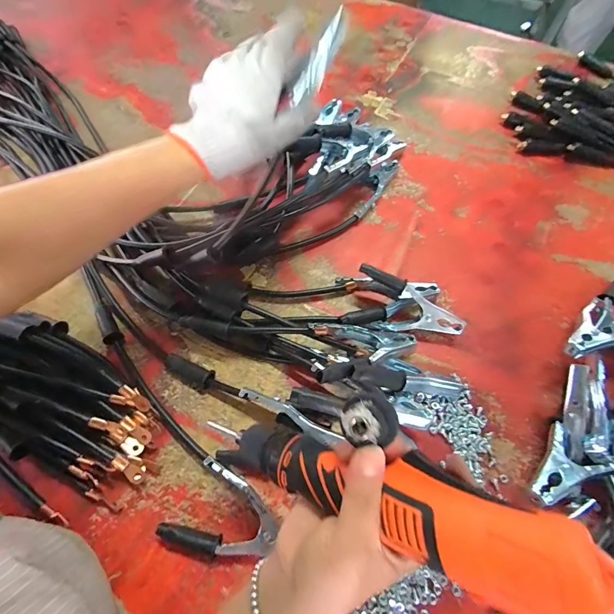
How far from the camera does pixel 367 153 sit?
1.698 feet

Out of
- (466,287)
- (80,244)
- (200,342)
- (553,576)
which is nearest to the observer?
(553,576)

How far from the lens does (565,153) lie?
0.600 m

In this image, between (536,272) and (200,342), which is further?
(536,272)

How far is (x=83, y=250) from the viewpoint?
0.287m

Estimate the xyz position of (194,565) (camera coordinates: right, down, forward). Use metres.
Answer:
(-0.109, 0.250, 0.326)

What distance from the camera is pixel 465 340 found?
0.438m

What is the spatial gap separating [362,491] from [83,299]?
0.441m

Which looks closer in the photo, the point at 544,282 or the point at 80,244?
the point at 80,244

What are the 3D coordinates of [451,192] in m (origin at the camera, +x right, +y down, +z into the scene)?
(0.243, -0.192, 0.565)

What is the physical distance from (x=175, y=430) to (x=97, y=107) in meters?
0.669

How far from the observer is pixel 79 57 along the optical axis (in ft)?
2.383

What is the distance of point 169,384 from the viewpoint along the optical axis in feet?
1.328

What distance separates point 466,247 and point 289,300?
0.937 ft

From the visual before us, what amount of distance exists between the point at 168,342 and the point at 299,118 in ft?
0.990

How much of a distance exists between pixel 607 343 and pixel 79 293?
65.7 centimetres

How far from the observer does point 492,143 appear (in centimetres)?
62.4

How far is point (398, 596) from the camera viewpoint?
31.5 cm

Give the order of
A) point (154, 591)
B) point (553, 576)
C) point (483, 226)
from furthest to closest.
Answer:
point (483, 226) > point (154, 591) > point (553, 576)

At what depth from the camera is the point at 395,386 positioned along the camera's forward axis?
0.360 metres

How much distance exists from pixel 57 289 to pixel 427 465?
1.646 ft

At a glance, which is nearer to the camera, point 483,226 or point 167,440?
point 167,440

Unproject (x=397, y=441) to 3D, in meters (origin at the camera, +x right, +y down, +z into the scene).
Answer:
(0.056, 0.083, 0.207)
